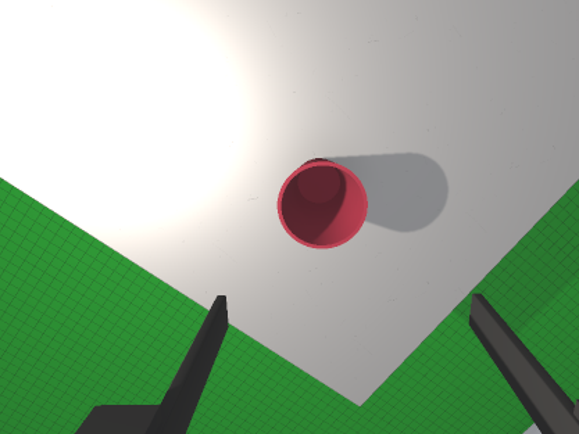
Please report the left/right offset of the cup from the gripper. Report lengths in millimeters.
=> left: 7
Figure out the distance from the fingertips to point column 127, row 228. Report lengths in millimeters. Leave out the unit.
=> 328
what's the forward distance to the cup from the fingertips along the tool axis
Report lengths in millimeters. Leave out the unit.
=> 246
